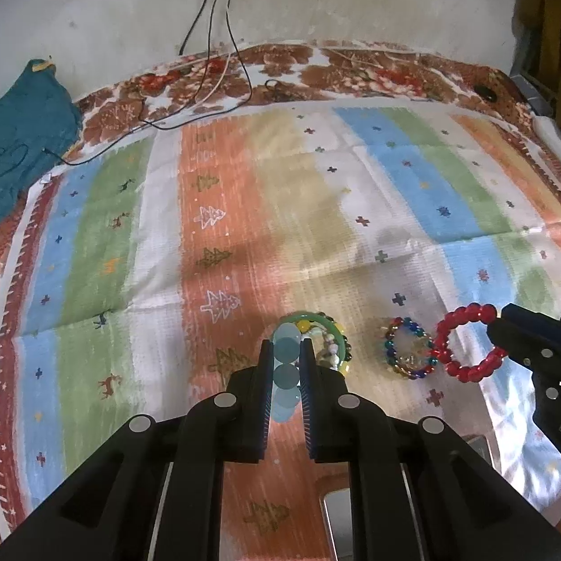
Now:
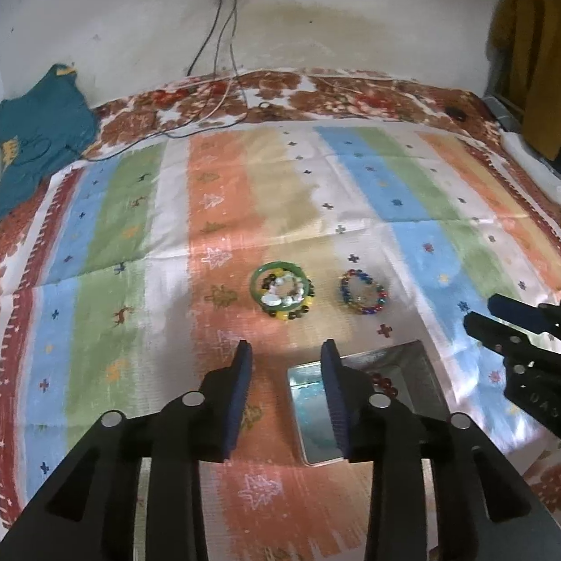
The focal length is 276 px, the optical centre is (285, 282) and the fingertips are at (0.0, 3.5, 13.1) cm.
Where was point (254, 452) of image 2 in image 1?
[281, 549]
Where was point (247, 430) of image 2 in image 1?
[272, 531]
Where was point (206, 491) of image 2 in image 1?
out of view
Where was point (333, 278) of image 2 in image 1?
[375, 330]
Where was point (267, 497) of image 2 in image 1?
out of view
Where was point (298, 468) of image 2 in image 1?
[327, 560]
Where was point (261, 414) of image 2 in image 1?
[288, 512]
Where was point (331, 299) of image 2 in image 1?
[371, 361]
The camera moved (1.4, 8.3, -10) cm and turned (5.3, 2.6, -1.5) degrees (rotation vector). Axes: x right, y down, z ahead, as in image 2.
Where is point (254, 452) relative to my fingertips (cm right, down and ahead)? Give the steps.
Match in image 1: (281, 549)
Lens distortion: too large to triangulate
Estimated depth ≈ 23.3 cm
Right of the camera ≈ -3.1 cm
Down from the camera ≈ 16.8 cm
From the fingertips = (right, down, depth) − fingertips = (-3.1, 16.8, 23.3) − (0.0, 3.5, 13.1) = (-3.1, 13.3, 10.2) cm
Between the fingers? no
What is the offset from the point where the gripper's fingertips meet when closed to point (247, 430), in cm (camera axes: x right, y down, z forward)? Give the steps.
Match in image 1: (272, 531)
Lens distortion: too large to triangulate
Estimated depth ≈ 24.6 cm
Right of the camera ≈ -3.8 cm
Down from the camera ≈ 14.9 cm
From the fingertips = (right, down, depth) − fingertips = (-3.8, 14.9, 24.6) − (0.0, 3.5, 13.1) = (-3.8, 11.4, 11.5) cm
Between the fingers? no
